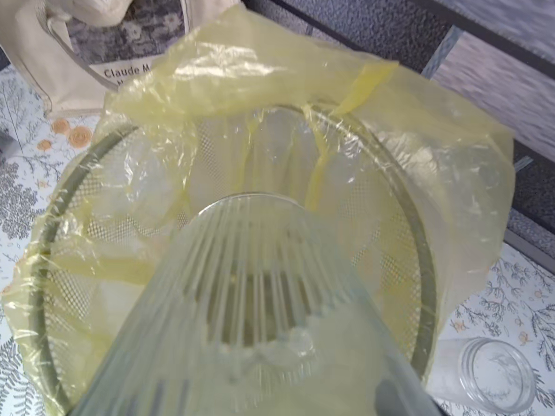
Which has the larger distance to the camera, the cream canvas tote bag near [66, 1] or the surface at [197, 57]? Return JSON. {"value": "cream canvas tote bag near [66, 1]"}
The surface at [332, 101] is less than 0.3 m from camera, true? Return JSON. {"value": true}
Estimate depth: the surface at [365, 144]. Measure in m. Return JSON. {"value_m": 0.211}
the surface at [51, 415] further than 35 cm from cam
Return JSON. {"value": false}
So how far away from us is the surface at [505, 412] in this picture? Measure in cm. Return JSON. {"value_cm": 27.4}
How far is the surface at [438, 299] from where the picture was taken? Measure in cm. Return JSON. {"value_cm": 19.1}
